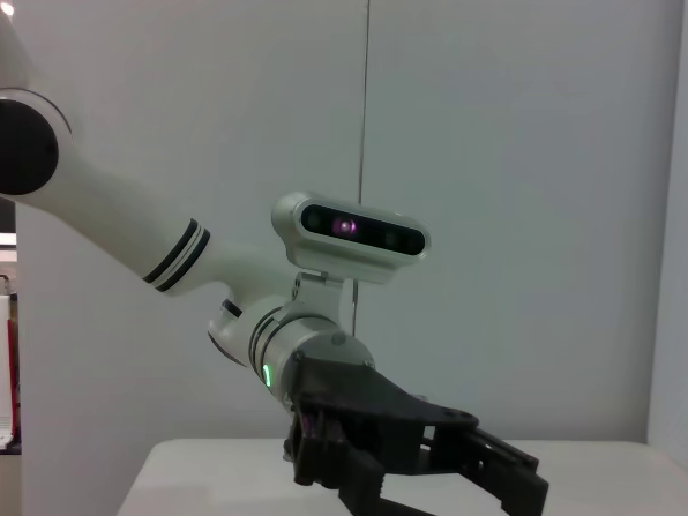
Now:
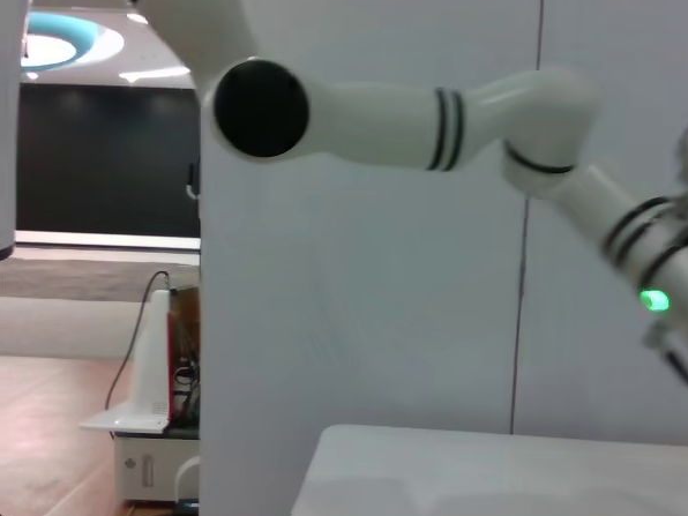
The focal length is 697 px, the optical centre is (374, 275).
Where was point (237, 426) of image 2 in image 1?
[60, 447]
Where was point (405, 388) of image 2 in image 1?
[241, 395]
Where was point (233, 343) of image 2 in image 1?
[51, 360]
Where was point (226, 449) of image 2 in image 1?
[50, 472]
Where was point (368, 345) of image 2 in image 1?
[201, 355]
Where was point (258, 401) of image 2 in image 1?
[82, 419]
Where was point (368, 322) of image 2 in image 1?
[200, 331]
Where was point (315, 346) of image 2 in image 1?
[143, 359]
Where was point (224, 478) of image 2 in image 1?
[49, 502]
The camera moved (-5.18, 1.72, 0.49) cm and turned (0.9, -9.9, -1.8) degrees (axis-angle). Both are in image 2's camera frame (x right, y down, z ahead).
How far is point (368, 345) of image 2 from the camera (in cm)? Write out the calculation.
Same point in image 1: (201, 355)
Lens distortion: small
With the camera's turn undone = (201, 355) rotated by (-0.9, 9.9, 1.8) degrees = (322, 360)
Disparity in x = 322 - 368 = -46 px
Pixels from centre = 322 - 374 = -52 px
Depth = (focal length * move right - pixels from centre * move ahead) / disparity = (697 * (-5.18) - (-52) * 0.49) / (-46) = (-3610.46 - (-25.48)) / (-46) = -3584.98 / (-46) = 77.9 cm
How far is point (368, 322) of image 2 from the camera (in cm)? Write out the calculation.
Same point in image 1: (200, 331)
Lens distortion: small
With the camera's turn undone = (200, 331) rotated by (-0.9, 9.9, 1.8) degrees = (322, 337)
Disparity in x = 322 - 368 = -46 px
Pixels from centre = 322 - 374 = -52 px
Depth = (focal length * move right - pixels from centre * move ahead) / disparity = (697 * (-5.18) - (-52) * 0.49) / (-46) = (-3610.46 - (-25.48)) / (-46) = -3584.98 / (-46) = 77.9 cm
